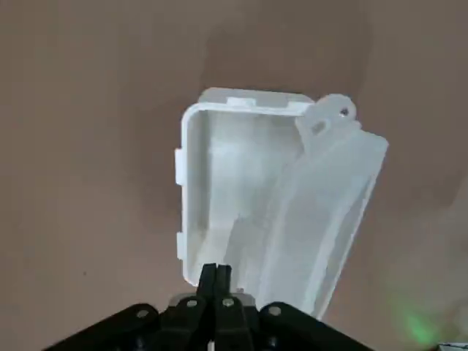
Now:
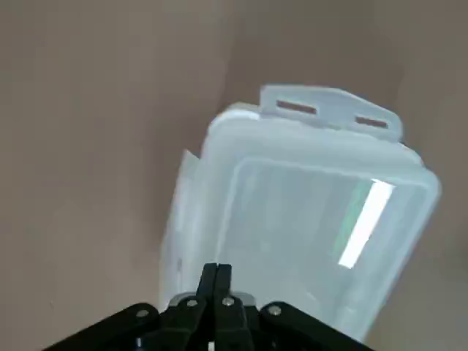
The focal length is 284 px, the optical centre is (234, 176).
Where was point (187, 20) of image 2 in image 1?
[154, 22]
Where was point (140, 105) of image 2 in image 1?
[127, 100]
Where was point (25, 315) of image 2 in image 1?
[66, 283]
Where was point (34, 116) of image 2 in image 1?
[40, 121]
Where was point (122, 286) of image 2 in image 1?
[138, 251]
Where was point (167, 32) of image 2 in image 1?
[139, 35]
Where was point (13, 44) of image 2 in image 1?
[12, 62]
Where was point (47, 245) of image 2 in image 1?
[71, 226]
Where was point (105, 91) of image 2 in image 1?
[96, 92]
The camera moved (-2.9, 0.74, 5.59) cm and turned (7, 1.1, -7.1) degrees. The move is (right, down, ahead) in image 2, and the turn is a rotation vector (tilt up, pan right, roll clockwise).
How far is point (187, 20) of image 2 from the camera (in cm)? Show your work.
In image 1: (154, 22)
Lens distortion: small
With the camera's turn undone = (154, 22) rotated by (-7, -1.1, 7.1) degrees = (169, 55)
Shift in y = 55 - 20 = 35 px
Pixels from centre = 55 - 176 = -121 px
Depth = (focal length * move down - pixels from centre * move ahead) / shift = (284 * 0.74 - (-121) * 5.59) / 35 = (210.16 - (-676.39)) / 35 = 886.55 / 35 = 25.3 cm
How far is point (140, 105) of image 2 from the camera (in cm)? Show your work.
In image 1: (127, 100)
Lens distortion: small
With the camera's turn undone = (127, 100) rotated by (-7, -1.1, 7.1) degrees = (132, 123)
Shift in y = 123 - 105 = 18 px
Pixels from centre = 123 - 176 = -53 px
Depth = (focal length * move down - pixels from centre * move ahead) / shift = (284 * 0.74 - (-53) * 5.59) / 18 = (210.16 - (-296.27)) / 18 = 506.43 / 18 = 28.1 cm
